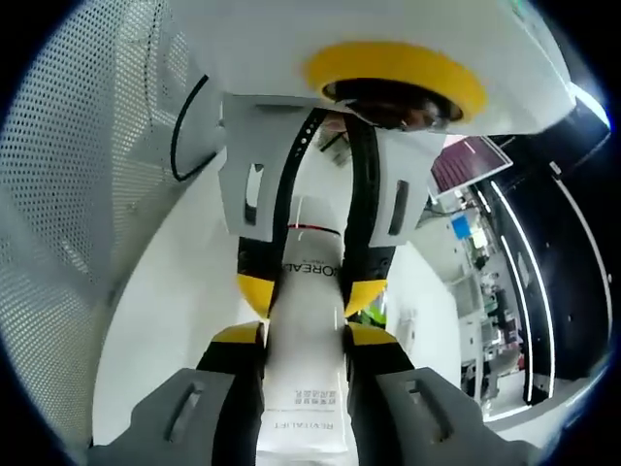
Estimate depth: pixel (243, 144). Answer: 6.8cm.
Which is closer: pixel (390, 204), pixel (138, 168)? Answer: Pixel (390, 204).
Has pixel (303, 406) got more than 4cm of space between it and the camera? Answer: Yes.
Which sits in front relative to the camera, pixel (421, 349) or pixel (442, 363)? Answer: Pixel (421, 349).
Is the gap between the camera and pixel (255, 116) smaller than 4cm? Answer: No.
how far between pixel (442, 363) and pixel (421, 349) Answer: 23.7cm.
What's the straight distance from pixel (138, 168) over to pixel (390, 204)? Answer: 22.1cm.
